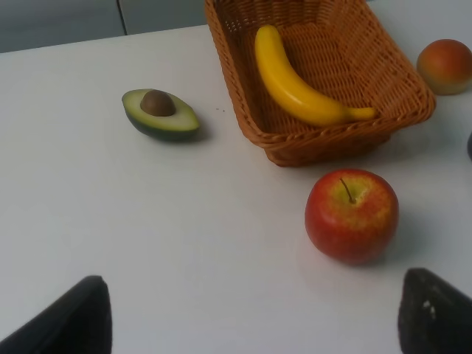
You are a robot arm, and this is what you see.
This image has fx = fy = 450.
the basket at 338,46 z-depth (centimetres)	59.2
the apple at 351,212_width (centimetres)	7.6
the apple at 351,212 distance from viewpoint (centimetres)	37.0
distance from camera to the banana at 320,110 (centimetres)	47.5
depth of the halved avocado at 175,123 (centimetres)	49.1
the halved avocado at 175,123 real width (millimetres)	53
